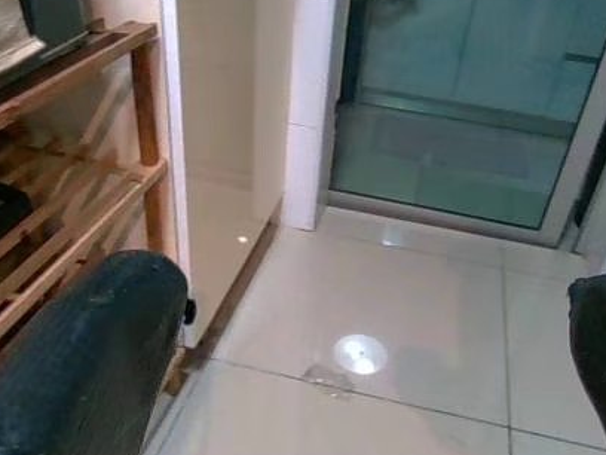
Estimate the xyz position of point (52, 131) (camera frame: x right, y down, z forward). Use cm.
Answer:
(-31.9, -12.2, 77.8)

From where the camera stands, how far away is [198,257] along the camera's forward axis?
0.92 m

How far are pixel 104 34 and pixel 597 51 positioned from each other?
0.94 m

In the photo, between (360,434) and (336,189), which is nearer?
(360,434)

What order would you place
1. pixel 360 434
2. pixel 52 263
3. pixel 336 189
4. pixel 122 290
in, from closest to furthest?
pixel 122 290 → pixel 52 263 → pixel 360 434 → pixel 336 189

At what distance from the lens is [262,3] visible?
94.7cm

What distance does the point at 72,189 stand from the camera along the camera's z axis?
2.414ft

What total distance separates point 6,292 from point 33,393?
0.58 m

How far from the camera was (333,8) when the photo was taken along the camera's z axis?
1104mm

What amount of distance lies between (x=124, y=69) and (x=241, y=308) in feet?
1.88

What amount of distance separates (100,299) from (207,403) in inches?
37.43

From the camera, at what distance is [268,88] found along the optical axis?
1053 millimetres

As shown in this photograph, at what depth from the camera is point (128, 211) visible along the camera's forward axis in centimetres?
77.4

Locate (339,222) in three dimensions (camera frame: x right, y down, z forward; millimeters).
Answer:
(87, -12, 1442)

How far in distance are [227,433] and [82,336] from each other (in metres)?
0.92

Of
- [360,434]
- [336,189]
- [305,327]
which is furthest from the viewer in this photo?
[336,189]

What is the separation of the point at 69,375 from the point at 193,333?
3.071ft

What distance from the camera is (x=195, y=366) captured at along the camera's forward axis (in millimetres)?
1036

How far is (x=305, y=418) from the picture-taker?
3.151ft

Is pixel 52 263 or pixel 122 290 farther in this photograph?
pixel 52 263

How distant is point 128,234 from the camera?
799mm

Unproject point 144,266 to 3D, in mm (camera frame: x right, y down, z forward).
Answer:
(-23, 6, 90)

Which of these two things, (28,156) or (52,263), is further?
(28,156)
